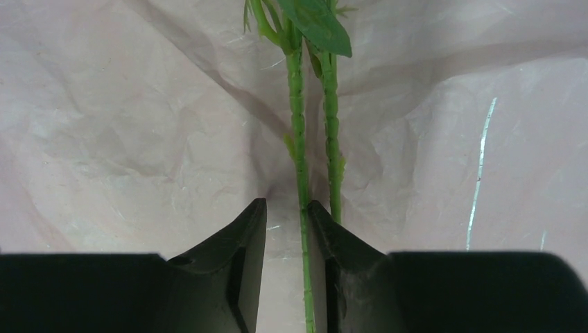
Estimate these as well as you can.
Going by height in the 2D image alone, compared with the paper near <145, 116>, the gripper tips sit lower.
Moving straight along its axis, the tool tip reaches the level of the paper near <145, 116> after 34mm.
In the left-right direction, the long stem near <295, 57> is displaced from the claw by 5mm right.
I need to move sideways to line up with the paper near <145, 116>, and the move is 68mm left.
